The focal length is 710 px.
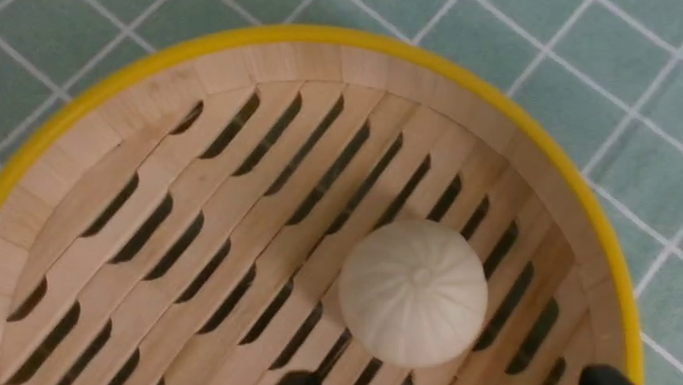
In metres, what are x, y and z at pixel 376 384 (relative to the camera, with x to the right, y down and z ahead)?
(0.012, 0.070, 0.256)

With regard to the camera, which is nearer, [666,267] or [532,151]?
[532,151]

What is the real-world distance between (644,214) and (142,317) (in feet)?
0.694

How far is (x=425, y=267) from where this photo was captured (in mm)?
231

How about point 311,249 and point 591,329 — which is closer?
point 591,329

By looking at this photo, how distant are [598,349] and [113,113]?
0.186 metres

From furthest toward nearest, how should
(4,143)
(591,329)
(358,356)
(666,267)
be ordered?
(4,143) → (666,267) → (358,356) → (591,329)

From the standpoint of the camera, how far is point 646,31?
33.5cm

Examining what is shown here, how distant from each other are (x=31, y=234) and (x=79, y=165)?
0.028 meters

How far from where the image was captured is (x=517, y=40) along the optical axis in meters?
0.335

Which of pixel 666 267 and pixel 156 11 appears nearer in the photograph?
pixel 666 267

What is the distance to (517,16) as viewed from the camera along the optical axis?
33.9cm

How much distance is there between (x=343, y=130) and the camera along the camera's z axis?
11.27 inches

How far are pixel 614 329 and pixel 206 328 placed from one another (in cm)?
14.5

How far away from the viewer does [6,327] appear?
261 mm

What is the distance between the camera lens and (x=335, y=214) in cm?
27.8

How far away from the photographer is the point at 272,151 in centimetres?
28.4

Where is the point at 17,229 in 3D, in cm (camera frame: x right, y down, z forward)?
(-10.7, 1.3, 25.2)

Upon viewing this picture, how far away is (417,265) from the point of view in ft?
0.761

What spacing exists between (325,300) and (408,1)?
0.510ft

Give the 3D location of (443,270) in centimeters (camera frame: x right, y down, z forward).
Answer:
(3.3, 2.6, 23.1)

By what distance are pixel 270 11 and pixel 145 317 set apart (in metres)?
0.154

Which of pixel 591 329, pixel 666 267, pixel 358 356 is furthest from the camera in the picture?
pixel 666 267
